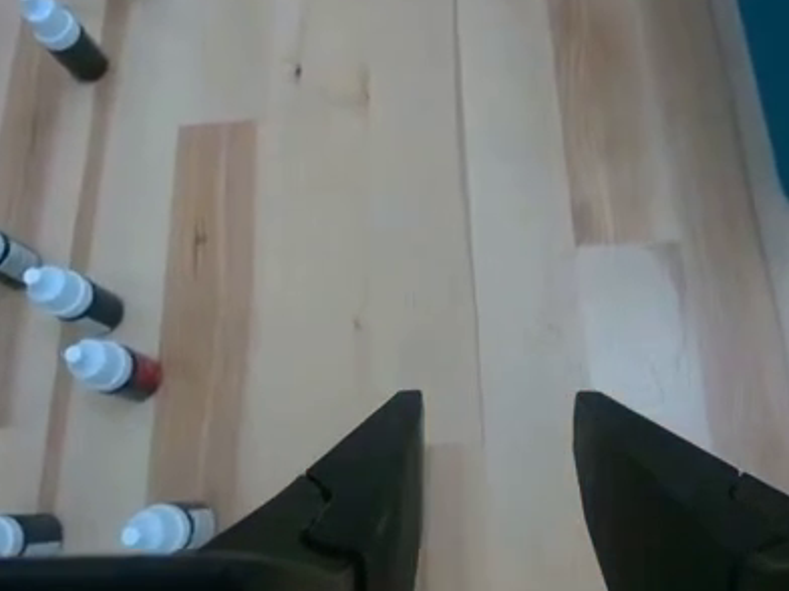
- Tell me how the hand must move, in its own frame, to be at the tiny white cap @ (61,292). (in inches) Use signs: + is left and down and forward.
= +6, +1, +5
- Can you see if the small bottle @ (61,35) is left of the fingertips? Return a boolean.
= True
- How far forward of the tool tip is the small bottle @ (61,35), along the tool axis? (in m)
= 0.21
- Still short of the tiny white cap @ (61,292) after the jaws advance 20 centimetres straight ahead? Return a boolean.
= False
